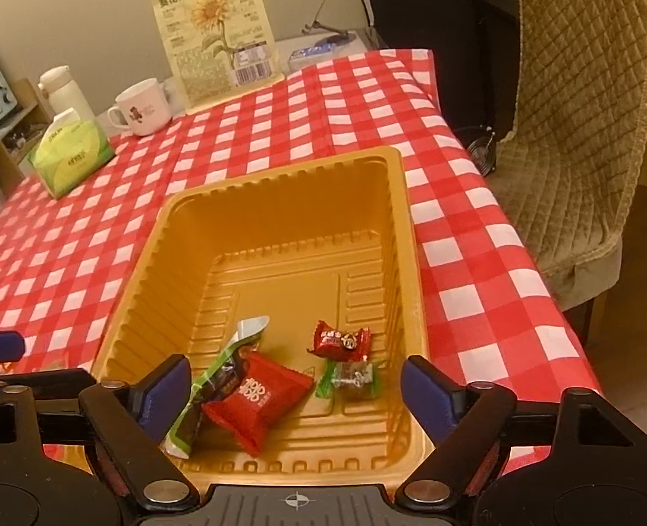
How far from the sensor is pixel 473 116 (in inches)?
45.83

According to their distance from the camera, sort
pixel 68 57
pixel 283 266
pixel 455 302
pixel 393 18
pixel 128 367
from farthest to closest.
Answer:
1. pixel 68 57
2. pixel 393 18
3. pixel 283 266
4. pixel 455 302
5. pixel 128 367

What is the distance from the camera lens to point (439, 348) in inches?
11.56

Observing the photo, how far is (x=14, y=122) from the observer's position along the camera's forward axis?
121.2cm

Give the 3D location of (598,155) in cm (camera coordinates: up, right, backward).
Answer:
(20.1, 52.7, -71.4)

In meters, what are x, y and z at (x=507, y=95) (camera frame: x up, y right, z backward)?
(0.832, 0.936, -1.995)

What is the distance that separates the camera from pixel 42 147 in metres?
0.633

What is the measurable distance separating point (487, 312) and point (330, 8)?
1.271 metres

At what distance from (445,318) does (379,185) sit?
12.4 centimetres

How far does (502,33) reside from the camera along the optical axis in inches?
103.56

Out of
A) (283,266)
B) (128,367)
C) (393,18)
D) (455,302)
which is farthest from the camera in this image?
(393,18)

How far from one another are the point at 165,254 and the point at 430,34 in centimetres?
97.2

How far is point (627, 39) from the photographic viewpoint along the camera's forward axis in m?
0.516

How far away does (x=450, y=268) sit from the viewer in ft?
1.123

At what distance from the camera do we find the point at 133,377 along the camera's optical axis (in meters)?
0.288

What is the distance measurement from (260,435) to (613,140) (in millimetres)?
755

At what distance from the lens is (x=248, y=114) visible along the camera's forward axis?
2.188ft

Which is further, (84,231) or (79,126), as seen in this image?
(79,126)

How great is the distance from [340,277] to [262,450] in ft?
0.503

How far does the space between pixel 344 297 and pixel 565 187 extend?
719 millimetres

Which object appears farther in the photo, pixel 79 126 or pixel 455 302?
pixel 79 126

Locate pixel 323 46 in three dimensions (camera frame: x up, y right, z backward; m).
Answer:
(0.402, 0.004, -0.759)

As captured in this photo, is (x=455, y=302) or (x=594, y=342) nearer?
(x=455, y=302)
